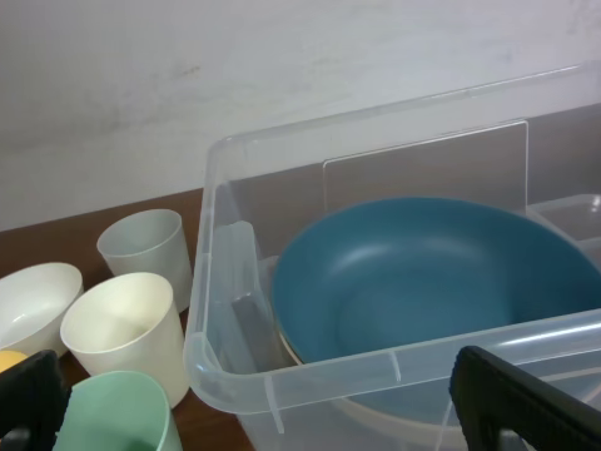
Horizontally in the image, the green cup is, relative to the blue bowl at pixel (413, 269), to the left.
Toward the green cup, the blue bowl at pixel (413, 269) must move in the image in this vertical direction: down.
